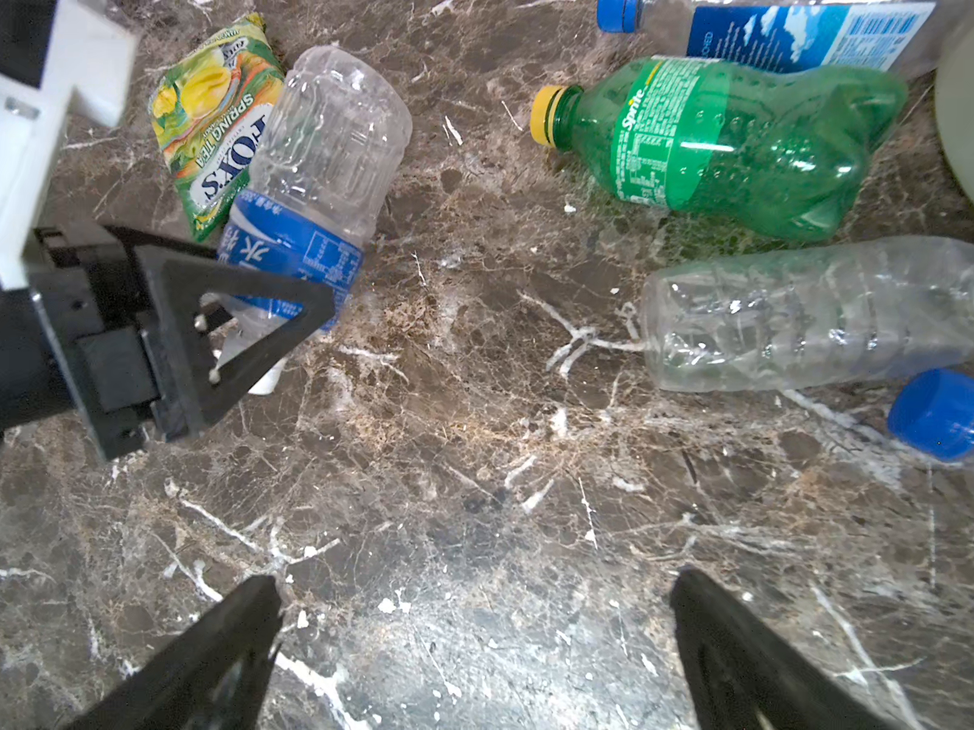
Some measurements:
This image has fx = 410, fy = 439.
Query: Looking at a see-through print of this image from the printed side, is the blue-capped bottle @ (949, 414) to the left or right of the yellow-green snack packet @ (215, 120)?
A) right
B) left
Result: A) right
Query: If the gripper were lined up over the yellow-green snack packet @ (215, 120) but meant to reach the green bottle @ (733, 139), which way should it shift in the image, left or right?
A) left
B) right
Result: B) right
Query: Shifting the blue-capped bottle @ (949, 414) which way, left or right in the camera view, would widen the horizontal gap between it and the blue-labelled bottle @ (797, 31)?
A) left
B) right
Result: B) right
Query: If I flick the blue-labelled bottle @ (797, 31) sideways toward whichever left-or-right border of the image is closest, does it go left or right?
A) right
B) left
Result: A) right
Query: Compared with the blue-labelled bottle @ (797, 31), does the yellow-green snack packet @ (215, 120) need the focus ring turned more toward minimum focus?
A) no
B) yes
Result: A) no
Query: If a horizontal line sweeps down the photo from its top edge, which would it touch first, the blue-capped bottle @ (949, 414) or the green bottle @ (733, 139)?
A) the green bottle
B) the blue-capped bottle
Result: A) the green bottle
